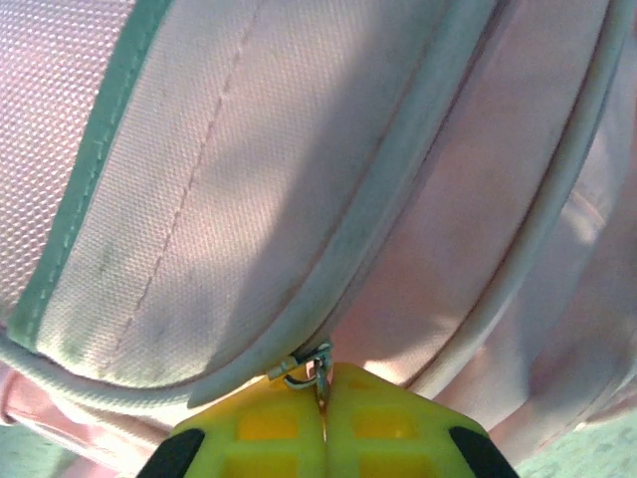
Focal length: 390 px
Comparing how far pixel x=369, y=462 and pixel x=2, y=306 are from the camera, the farther is pixel x=2, y=306.
Looking at pixel x=391, y=395 and pixel x=398, y=263, what sits nearer the lens is pixel x=391, y=395.
Pixel x=391, y=257 sits 0.102 meters from the camera.
Relative to the camera, pixel x=293, y=413 sits at a depth of 0.069 meters.
